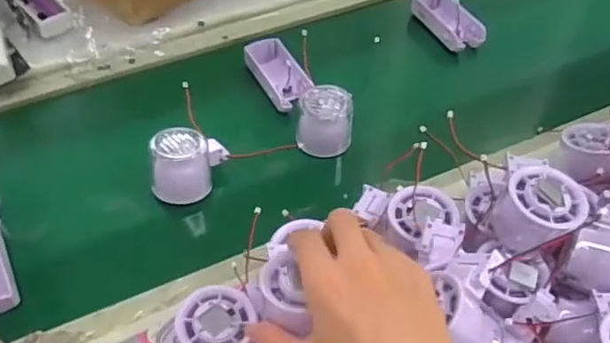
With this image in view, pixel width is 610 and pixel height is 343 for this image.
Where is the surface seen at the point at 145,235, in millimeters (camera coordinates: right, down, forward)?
(-159, 64, 564)

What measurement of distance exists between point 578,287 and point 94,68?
22.03 inches

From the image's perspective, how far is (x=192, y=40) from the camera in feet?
2.407

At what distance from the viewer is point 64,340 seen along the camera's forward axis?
1.481 ft

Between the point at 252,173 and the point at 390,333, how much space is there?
32.3cm

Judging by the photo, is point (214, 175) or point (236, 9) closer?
point (214, 175)

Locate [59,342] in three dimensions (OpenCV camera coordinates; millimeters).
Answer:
(-200, 139, 449)

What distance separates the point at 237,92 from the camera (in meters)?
0.689

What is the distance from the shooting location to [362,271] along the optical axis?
0.333 meters

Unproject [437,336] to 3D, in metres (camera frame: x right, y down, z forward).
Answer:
(0.073, 0.092, 0.315)

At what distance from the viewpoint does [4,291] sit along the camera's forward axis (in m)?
0.467

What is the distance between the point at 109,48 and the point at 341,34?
0.299 metres

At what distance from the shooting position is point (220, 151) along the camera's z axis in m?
0.574

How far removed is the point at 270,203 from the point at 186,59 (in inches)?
8.57

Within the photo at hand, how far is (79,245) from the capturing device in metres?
0.543

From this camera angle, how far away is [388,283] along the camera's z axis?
1.081ft

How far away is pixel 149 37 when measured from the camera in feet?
2.370

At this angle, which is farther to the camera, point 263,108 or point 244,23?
point 244,23

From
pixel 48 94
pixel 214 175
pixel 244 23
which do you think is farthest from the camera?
pixel 244 23

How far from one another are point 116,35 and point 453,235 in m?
0.497

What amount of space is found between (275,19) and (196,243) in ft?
1.088

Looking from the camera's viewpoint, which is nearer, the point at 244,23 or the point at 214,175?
the point at 214,175

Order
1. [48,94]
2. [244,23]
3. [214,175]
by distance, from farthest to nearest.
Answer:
[244,23] > [48,94] > [214,175]
